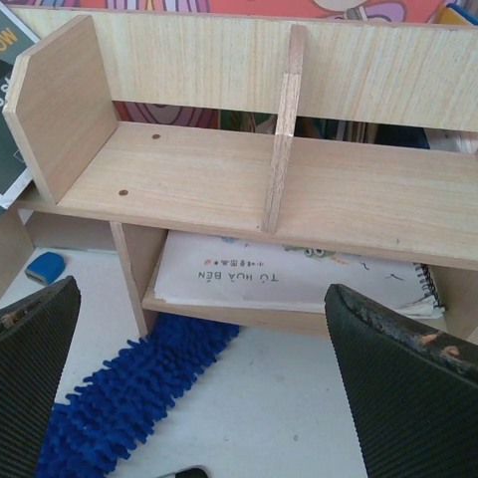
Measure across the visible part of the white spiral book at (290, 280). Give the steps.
Real size ~ 28.5 cm
Edges: (160, 265), (438, 299)
Apparent size = sqrt((438 - 160)**2 + (299 - 265)**2) = 280 px
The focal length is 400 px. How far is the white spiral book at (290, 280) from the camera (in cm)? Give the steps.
Distance from the camera = focal length * real size / apparent size = 400 * 28.5 / 280 = 40.7 cm
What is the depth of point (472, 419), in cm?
6.8
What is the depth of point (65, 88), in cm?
32.9
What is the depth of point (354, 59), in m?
0.33
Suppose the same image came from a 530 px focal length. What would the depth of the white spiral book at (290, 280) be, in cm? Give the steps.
Distance from the camera = focal length * real size / apparent size = 530 * 28.5 / 280 = 53.9 cm
